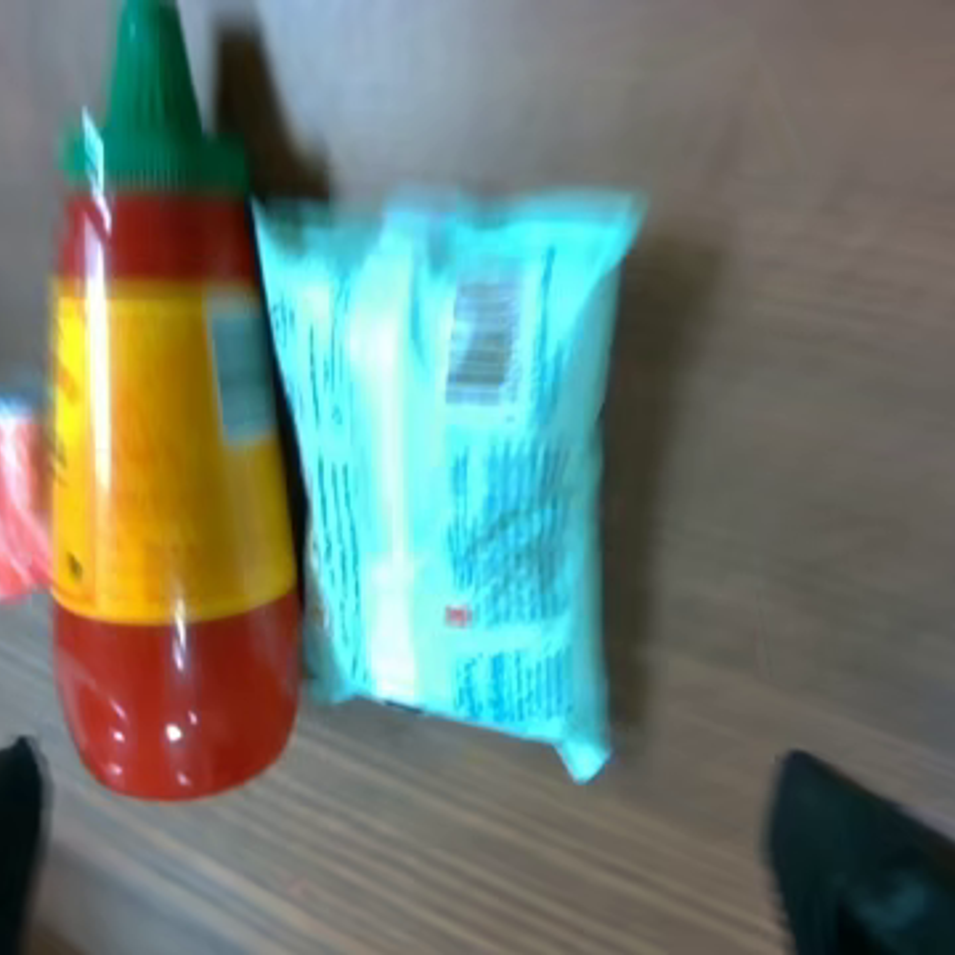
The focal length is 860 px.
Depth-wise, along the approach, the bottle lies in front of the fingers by 3.7 inches.
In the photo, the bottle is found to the left of the gripper.
